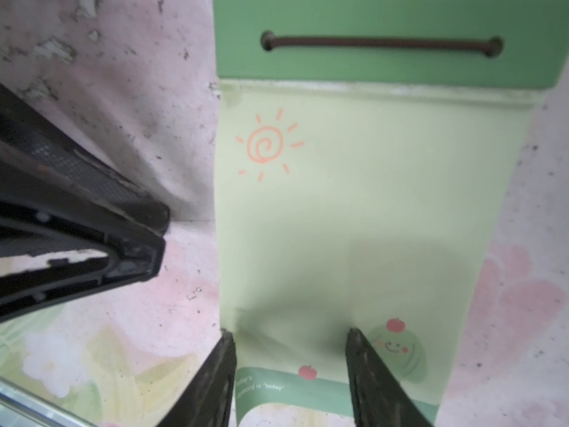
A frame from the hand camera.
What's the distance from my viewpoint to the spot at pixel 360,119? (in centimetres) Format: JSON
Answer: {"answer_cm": 6.8}
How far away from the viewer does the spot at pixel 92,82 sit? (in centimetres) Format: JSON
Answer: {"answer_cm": 9.0}
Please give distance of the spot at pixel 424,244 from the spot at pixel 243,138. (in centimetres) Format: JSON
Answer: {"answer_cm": 6.6}
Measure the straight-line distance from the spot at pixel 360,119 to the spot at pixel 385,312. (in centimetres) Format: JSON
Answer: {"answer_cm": 6.3}
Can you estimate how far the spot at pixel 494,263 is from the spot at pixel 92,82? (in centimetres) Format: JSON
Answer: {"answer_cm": 16.4}
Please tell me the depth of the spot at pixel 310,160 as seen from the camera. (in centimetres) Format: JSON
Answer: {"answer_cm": 7.4}
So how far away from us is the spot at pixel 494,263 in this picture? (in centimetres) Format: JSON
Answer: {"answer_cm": 8.9}
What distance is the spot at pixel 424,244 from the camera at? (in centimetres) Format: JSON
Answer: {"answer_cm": 7.7}
